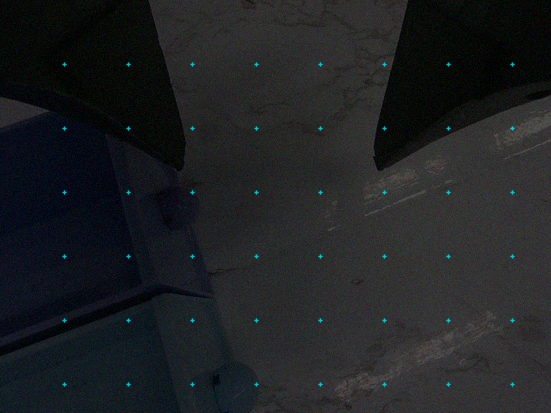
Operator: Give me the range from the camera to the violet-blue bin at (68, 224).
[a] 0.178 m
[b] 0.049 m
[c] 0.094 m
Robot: a
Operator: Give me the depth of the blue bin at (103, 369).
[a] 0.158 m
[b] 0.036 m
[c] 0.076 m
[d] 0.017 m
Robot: a
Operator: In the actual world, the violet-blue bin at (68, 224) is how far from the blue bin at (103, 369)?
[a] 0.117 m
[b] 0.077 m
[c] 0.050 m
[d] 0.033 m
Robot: b
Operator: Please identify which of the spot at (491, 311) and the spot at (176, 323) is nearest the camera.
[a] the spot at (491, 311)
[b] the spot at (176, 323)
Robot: b
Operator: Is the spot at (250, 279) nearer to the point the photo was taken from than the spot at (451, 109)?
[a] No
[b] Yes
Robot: a
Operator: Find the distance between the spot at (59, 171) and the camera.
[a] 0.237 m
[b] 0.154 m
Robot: b
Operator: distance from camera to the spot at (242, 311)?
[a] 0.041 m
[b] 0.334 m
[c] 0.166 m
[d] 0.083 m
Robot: c
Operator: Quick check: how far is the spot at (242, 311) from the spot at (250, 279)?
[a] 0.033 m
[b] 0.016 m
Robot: b
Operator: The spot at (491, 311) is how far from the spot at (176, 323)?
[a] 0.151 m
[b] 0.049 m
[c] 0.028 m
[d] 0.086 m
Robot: a
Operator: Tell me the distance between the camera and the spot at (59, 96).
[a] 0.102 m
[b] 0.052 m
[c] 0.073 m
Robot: c
